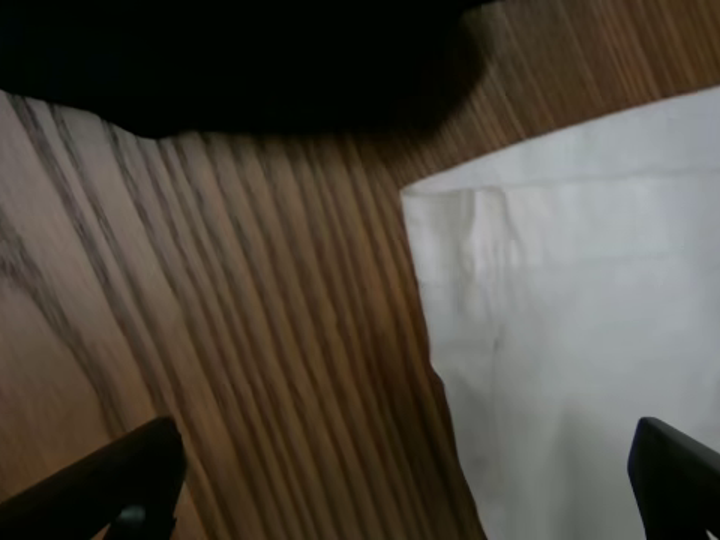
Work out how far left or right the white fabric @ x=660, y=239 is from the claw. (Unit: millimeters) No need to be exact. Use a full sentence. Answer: The side-to-side move that centers the gripper on the white fabric @ x=660, y=239 is 79mm to the right.
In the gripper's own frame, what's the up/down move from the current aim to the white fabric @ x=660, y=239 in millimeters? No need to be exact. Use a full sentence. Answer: In the tool frame, the up-or-down offset from the tool line to the white fabric @ x=660, y=239 is 15mm up.
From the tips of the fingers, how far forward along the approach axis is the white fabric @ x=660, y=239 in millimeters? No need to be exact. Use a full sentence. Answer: Looking down the gripper's axis, the fingertips are behind the white fabric @ x=660, y=239 by 69mm.
